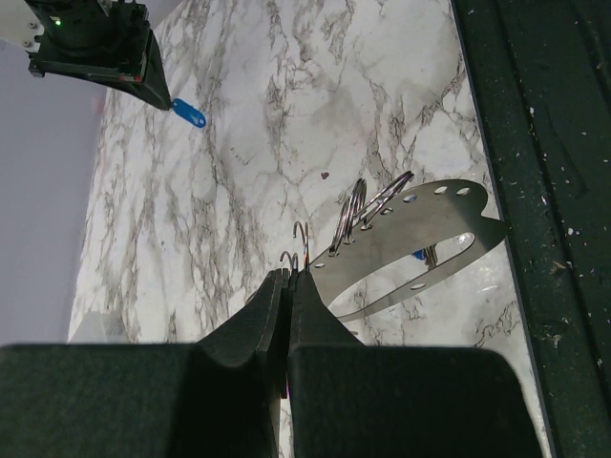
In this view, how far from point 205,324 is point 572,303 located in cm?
34.0

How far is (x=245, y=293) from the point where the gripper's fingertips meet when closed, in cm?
24.9

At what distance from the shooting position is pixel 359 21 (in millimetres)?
374

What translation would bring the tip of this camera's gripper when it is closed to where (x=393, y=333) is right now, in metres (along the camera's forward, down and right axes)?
(0.129, 0.055, 0.070)

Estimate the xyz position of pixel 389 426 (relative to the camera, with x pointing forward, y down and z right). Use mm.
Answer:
(30, 16, 7)

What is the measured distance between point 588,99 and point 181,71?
557 millimetres

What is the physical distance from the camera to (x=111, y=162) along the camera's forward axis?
700 millimetres

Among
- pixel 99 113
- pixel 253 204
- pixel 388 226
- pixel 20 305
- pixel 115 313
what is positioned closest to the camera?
pixel 388 226

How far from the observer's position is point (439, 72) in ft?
0.997

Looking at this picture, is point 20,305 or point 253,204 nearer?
point 253,204

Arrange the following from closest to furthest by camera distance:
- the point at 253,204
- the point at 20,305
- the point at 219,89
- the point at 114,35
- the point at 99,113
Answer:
the point at 114,35 < the point at 253,204 < the point at 219,89 < the point at 20,305 < the point at 99,113

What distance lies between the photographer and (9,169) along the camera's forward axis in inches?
25.42

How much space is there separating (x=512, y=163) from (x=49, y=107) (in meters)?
0.822

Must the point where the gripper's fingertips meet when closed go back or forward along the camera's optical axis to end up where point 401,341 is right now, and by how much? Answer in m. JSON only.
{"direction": "forward", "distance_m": 0.124}

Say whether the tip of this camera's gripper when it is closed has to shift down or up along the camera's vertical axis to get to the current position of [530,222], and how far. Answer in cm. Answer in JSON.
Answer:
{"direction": "up", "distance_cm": 2.6}

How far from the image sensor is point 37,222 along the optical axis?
66.2 centimetres

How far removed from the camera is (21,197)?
25.63 inches

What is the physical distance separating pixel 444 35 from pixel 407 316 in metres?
0.232

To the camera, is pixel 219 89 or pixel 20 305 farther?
pixel 20 305

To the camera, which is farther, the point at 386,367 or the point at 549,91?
the point at 549,91

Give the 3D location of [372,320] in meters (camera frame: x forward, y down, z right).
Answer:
(0.291, 0.067, 0.050)

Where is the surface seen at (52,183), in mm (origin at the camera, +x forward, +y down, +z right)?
(698, -94, -482)

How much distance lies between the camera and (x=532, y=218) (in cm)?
24.1

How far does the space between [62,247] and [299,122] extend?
55.0 cm

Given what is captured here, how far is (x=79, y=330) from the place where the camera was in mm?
517

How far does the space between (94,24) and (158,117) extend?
31.8 centimetres

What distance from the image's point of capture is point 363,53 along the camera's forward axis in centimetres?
36.1
